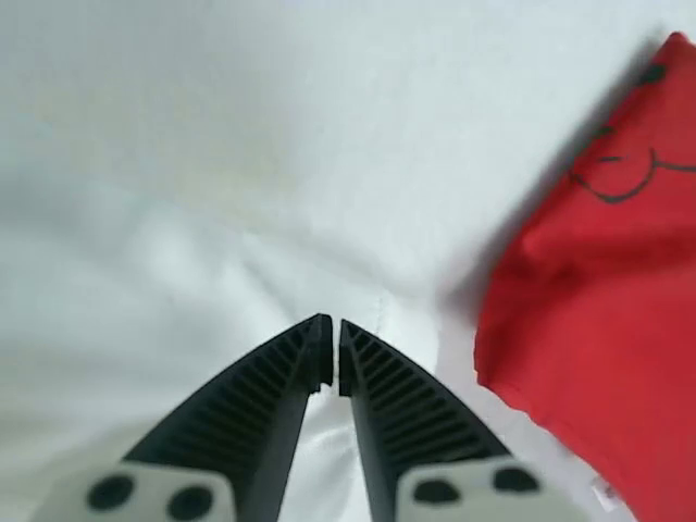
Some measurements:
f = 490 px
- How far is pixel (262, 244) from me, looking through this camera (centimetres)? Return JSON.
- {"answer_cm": 17.4}
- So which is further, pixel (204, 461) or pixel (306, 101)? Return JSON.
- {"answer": "pixel (306, 101)"}
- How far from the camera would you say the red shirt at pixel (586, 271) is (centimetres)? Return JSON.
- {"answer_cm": 16.6}
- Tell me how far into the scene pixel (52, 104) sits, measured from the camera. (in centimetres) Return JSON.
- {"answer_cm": 15.9}
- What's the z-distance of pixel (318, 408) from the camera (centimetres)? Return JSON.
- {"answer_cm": 18.5}
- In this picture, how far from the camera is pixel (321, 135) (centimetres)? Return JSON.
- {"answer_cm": 17.0}
